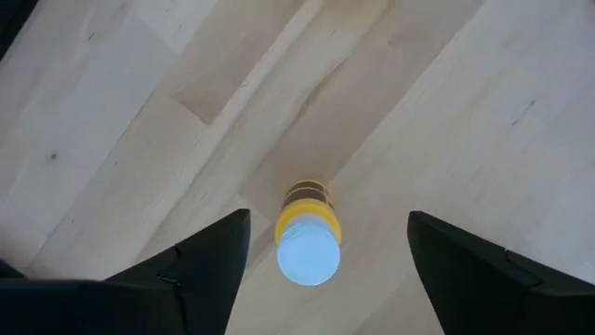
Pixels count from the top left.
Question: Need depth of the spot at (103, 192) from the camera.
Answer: about 0.228m

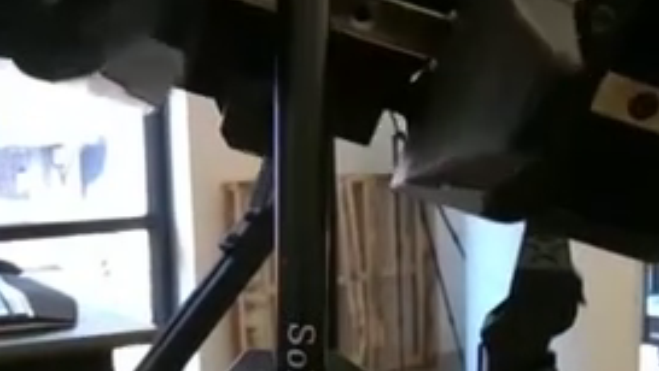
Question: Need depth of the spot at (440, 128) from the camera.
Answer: about 0.153m

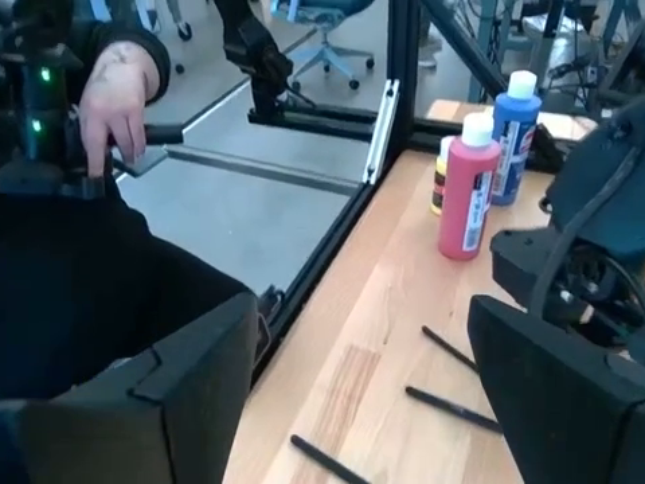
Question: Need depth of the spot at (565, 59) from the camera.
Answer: about 2.705m

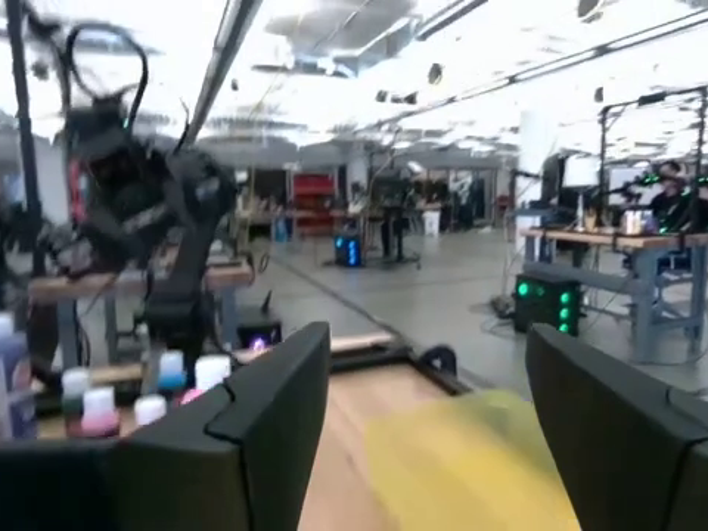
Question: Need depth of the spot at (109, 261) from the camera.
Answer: about 0.512m

